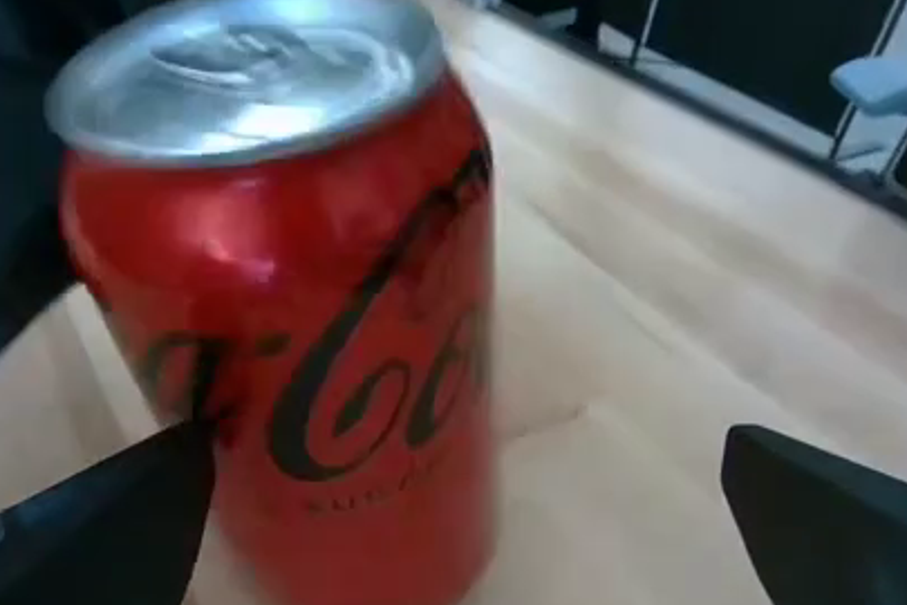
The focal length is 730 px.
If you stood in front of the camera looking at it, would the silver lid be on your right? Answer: yes
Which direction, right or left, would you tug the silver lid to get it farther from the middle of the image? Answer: left
